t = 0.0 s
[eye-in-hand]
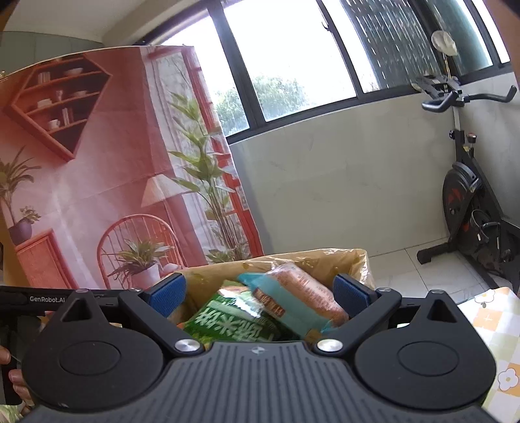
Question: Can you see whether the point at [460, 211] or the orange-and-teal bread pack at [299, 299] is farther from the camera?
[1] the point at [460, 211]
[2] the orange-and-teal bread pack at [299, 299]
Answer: [1]

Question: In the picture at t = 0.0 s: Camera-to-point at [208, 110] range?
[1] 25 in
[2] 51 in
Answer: [2]

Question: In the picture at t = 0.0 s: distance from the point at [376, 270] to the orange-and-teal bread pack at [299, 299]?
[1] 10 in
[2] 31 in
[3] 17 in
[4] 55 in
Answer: [4]

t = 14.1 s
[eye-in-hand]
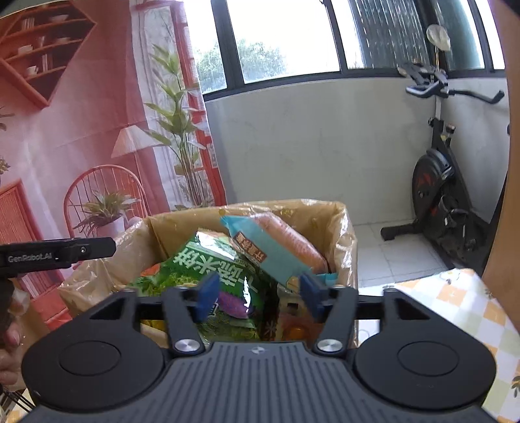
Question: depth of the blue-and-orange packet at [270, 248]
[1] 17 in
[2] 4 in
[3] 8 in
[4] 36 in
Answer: [3]

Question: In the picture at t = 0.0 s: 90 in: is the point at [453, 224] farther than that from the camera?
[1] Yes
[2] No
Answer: [2]

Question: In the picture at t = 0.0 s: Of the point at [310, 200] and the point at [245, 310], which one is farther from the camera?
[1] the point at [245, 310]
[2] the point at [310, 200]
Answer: [2]

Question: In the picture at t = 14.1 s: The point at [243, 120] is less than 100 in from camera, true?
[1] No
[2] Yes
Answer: [2]

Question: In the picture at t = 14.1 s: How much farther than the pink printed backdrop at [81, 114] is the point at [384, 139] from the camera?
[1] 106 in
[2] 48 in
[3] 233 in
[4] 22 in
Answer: [4]

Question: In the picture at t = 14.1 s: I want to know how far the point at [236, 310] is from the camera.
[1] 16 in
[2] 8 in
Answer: [2]

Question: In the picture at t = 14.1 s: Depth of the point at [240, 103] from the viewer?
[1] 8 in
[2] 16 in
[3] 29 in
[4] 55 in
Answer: [4]

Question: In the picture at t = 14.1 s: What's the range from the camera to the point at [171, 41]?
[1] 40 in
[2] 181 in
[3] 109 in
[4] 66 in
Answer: [1]

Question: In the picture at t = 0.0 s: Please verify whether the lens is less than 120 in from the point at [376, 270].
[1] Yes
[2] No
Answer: [1]

